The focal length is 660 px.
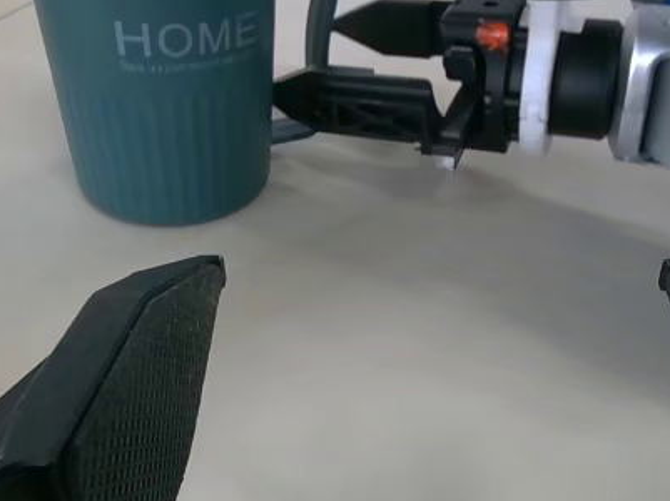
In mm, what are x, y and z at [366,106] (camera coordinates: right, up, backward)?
(13, 57, -257)

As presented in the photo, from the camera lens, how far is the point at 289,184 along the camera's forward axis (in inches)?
11.17

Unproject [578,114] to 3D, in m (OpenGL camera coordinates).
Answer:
(0.092, 0.051, -0.241)

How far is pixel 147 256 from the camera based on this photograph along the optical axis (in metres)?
0.245

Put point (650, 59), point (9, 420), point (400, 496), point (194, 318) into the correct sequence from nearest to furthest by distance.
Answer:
1. point (9, 420)
2. point (194, 318)
3. point (400, 496)
4. point (650, 59)

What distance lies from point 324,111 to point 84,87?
0.298 ft

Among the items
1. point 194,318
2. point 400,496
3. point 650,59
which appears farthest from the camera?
point 650,59

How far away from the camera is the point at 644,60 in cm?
22.3

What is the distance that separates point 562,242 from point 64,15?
196 mm

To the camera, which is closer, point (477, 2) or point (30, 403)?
point (30, 403)

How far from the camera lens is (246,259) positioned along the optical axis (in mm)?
245

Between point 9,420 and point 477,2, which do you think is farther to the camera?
point 477,2

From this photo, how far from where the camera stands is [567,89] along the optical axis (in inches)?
9.36

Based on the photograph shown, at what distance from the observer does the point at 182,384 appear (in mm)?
88

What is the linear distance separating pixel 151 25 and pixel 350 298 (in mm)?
109

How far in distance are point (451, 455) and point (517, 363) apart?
0.143ft

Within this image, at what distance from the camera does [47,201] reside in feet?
0.873

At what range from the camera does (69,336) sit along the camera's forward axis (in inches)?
2.92

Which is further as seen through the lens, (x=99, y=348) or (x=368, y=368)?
(x=368, y=368)

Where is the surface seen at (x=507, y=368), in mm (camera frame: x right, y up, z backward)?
(55, -38, -210)

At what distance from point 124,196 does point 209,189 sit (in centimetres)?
3.1

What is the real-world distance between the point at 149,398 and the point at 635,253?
9.19 inches

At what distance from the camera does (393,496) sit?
174 millimetres
